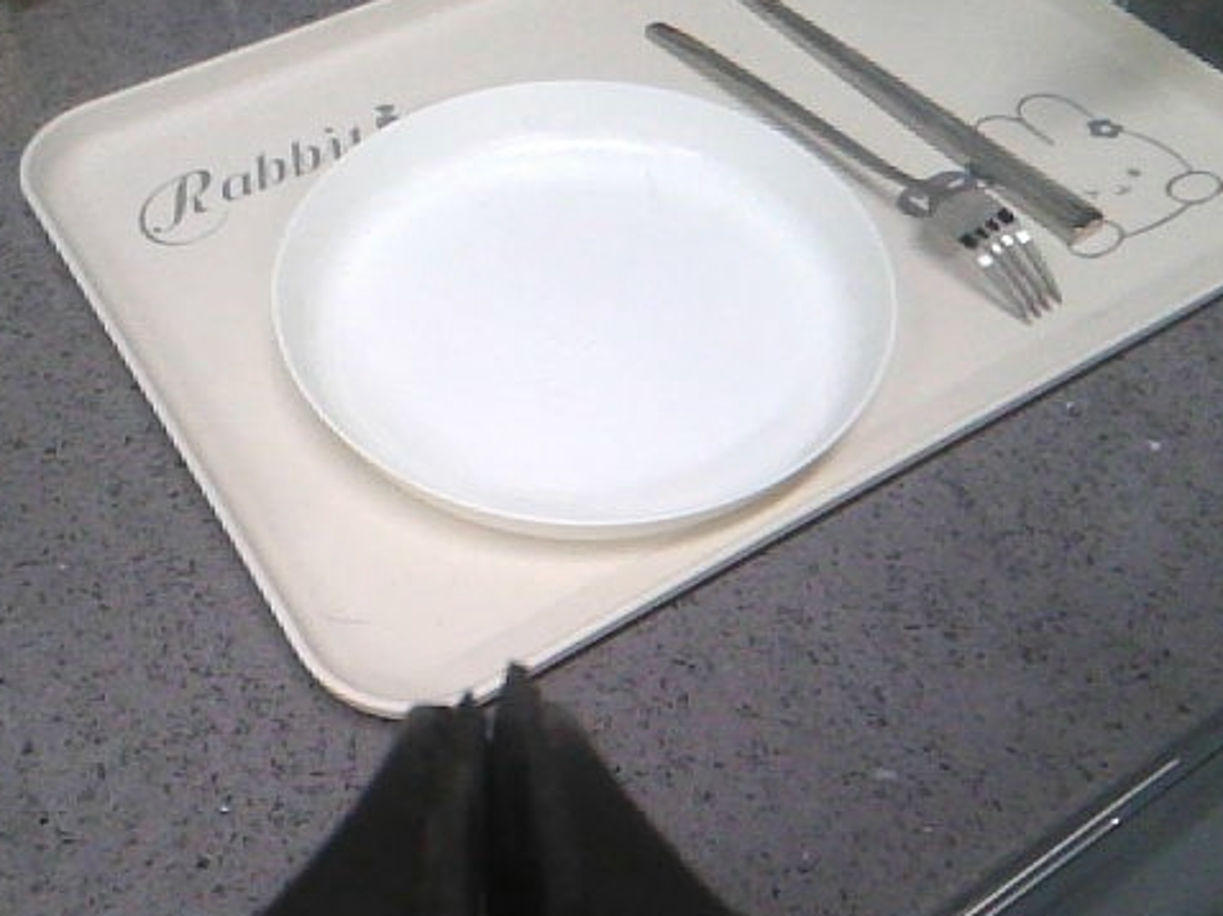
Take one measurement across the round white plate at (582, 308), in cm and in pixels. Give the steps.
Real size: about 18.1 cm
Edges: (275, 309), (894, 309)
Apparent size = 894 - 275 = 619 px
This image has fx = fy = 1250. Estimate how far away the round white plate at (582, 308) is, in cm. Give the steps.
Distance from the camera = focal length * real size / apparent size = 1250 * 18.1 / 619 = 36.6 cm
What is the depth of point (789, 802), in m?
0.299
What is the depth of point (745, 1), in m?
0.483
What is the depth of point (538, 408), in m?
0.364
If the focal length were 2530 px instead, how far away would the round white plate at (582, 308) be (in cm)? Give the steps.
Distance from the camera = focal length * real size / apparent size = 2530 * 18.1 / 619 = 74.0 cm
